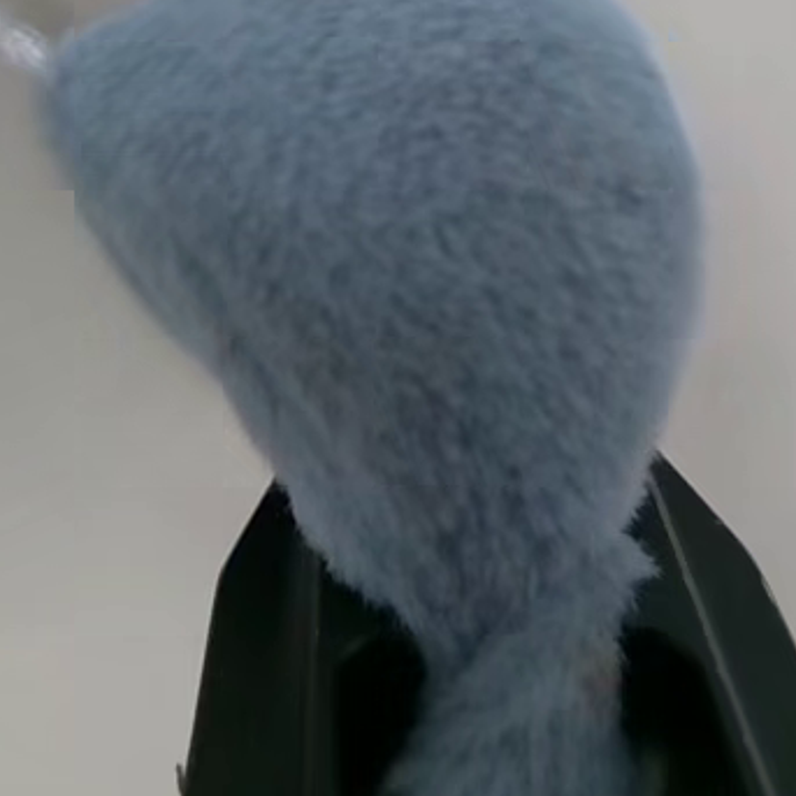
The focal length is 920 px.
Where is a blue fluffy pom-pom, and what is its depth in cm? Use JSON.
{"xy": [395, 277], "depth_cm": 6.2}
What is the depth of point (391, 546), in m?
0.06
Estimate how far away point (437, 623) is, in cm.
6.1
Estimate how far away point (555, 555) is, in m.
0.06
